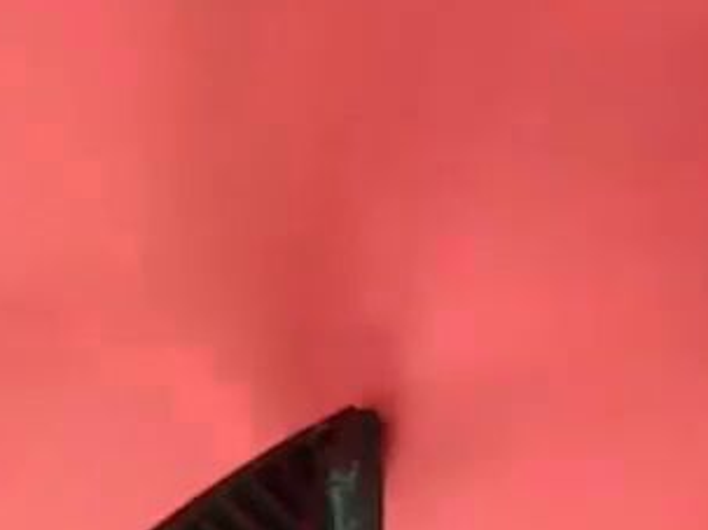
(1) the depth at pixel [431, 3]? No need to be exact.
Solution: 131 mm
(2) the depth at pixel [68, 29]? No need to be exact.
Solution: 140 mm
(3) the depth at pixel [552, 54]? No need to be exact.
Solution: 131 mm
